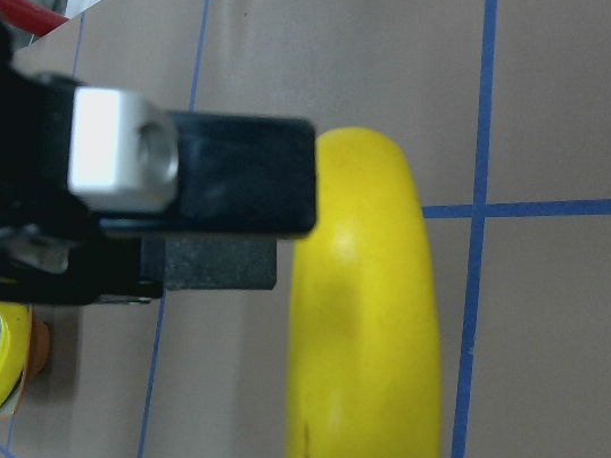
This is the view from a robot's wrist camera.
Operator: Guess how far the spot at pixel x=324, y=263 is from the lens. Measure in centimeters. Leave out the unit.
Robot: 13.8
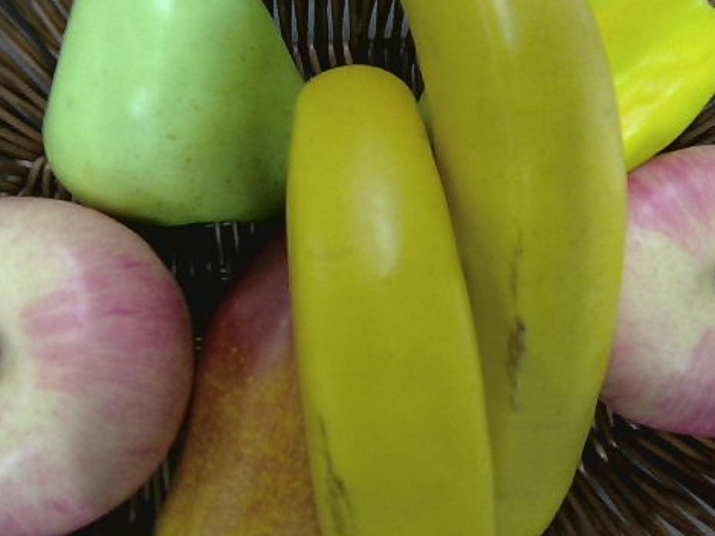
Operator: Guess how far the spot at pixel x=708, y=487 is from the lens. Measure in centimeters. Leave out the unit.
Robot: 21.2
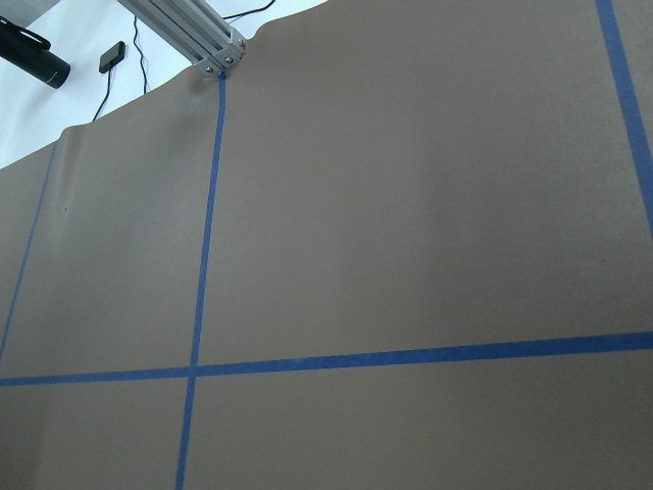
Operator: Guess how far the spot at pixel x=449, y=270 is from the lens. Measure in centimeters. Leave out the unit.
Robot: 35.5
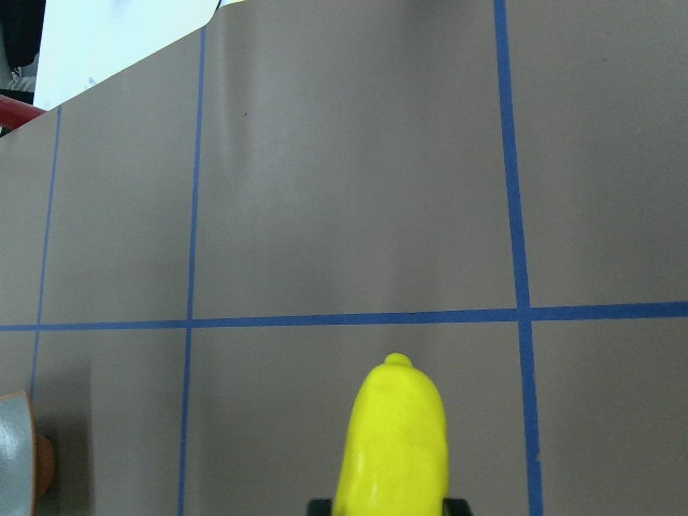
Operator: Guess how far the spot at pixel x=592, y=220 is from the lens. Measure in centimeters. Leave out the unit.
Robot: 36.0
